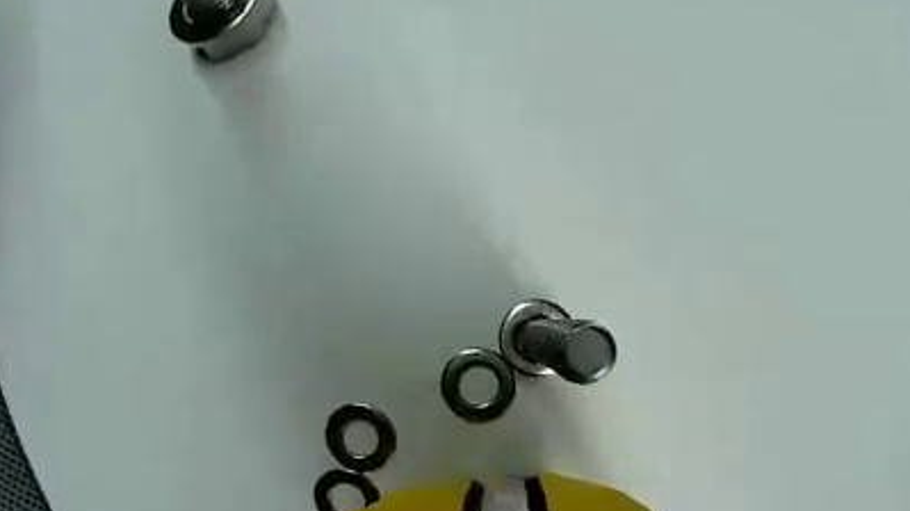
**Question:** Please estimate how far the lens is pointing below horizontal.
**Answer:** About 82°.

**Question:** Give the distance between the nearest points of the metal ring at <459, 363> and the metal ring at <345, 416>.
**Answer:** About 16 millimetres.

